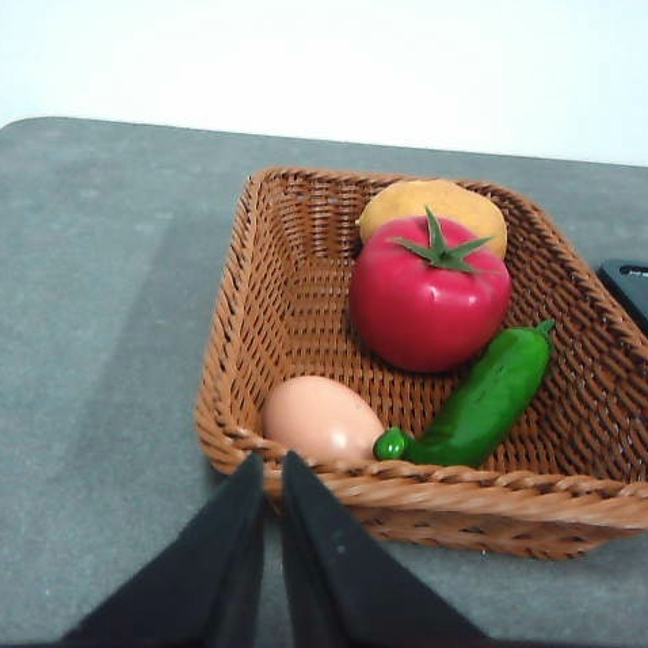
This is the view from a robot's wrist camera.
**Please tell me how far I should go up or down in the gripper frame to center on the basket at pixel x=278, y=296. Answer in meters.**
Move the gripper 0.040 meters down.

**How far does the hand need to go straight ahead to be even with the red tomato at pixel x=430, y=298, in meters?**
0.166 meters or so.

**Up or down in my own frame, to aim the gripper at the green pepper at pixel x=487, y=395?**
Go down.

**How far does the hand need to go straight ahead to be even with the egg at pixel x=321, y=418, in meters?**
0.110 meters or so.

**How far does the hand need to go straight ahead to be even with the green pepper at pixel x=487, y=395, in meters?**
0.141 meters or so.

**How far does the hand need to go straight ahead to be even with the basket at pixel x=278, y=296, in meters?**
0.238 meters or so.

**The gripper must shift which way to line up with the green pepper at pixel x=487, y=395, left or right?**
From what I can see, right.

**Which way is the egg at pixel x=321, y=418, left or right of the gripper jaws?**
Right.

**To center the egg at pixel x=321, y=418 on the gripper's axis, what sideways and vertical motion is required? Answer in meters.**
Go 0.018 meters right and 0.050 meters down.

